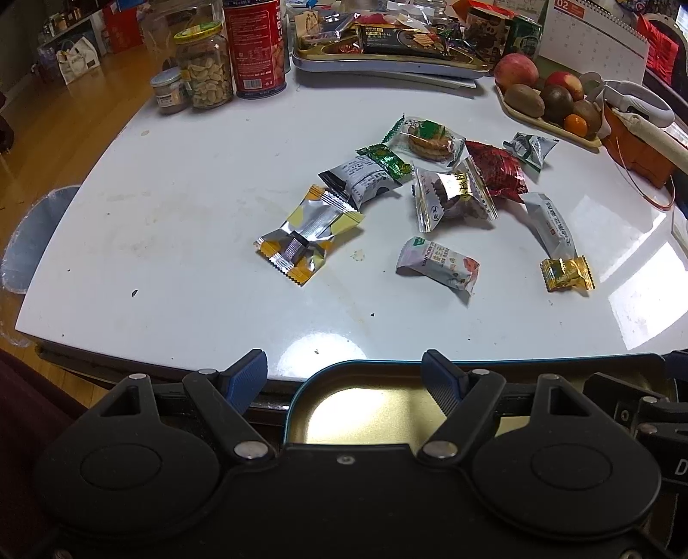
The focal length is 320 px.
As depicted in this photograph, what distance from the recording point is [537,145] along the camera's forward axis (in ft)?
0.984

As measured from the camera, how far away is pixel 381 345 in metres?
0.213

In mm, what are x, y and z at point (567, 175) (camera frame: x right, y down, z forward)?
(285, -135, 328)

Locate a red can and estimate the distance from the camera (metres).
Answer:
[256,47], 0.317 metres

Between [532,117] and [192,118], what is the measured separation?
48.7 centimetres

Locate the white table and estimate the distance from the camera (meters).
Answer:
[172,267], 0.240 meters

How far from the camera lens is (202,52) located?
0.300 m

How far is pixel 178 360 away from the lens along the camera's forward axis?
200 mm

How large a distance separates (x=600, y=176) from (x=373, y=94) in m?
0.352

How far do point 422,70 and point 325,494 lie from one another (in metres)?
0.494

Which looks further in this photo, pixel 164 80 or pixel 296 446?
pixel 164 80

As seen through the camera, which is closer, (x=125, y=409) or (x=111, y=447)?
(x=111, y=447)

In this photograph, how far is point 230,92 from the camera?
37.6cm

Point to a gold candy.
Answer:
(566, 274)

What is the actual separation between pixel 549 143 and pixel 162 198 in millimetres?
438

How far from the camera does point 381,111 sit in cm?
36.7

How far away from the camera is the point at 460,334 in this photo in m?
0.218

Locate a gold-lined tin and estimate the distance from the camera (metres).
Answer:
(370, 409), 0.186 metres

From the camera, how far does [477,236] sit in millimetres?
265

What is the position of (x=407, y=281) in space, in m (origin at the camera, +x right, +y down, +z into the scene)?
(0.046, 0.001, 0.239)

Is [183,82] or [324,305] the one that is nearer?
[324,305]

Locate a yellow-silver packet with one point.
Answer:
(308, 234)

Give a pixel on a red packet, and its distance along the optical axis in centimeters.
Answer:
(495, 170), 26.5 centimeters
